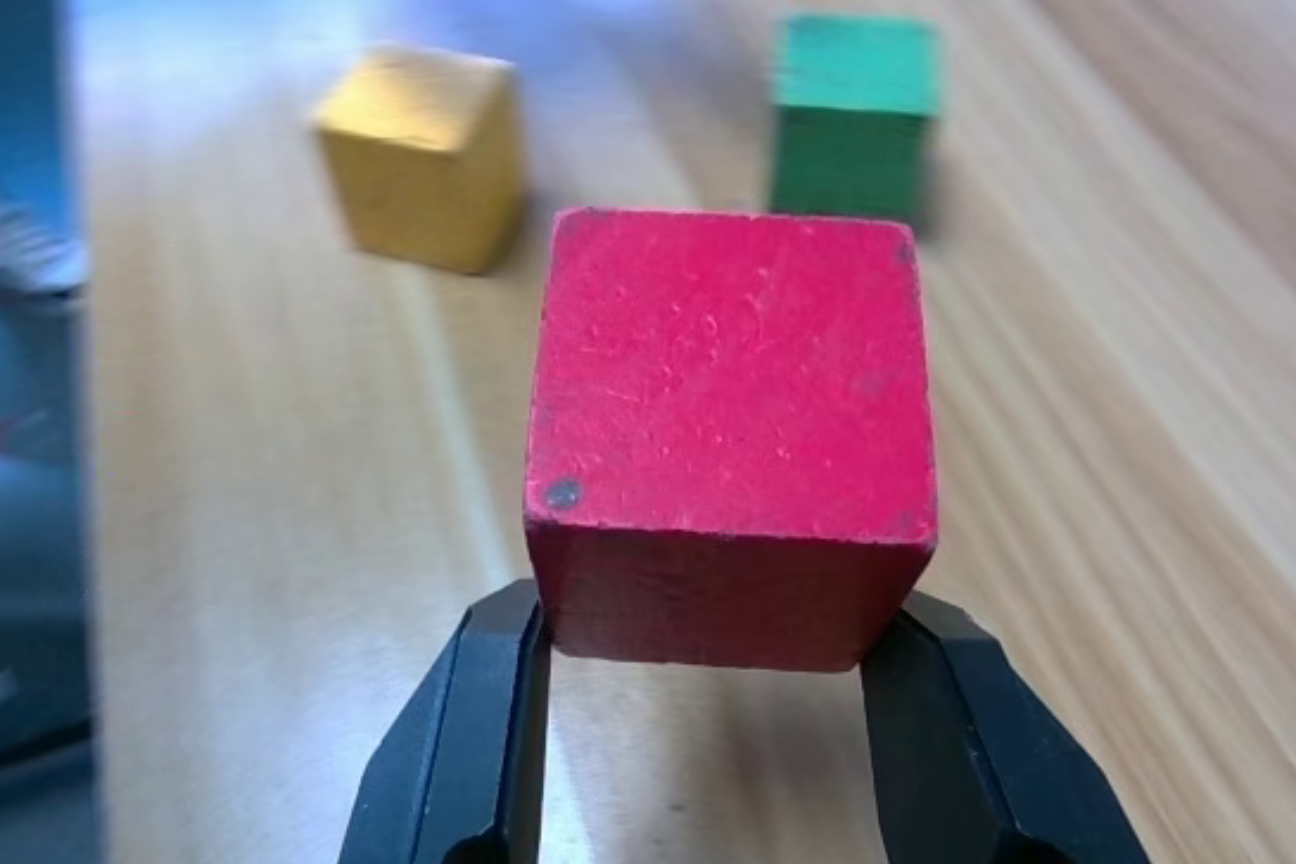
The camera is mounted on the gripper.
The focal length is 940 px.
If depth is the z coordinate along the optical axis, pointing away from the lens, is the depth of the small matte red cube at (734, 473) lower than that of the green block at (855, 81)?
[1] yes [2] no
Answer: [1] yes
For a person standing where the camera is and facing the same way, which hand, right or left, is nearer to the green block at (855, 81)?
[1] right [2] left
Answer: [1] right
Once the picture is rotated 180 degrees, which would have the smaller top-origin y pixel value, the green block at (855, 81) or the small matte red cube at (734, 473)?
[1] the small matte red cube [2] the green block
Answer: [1] the small matte red cube
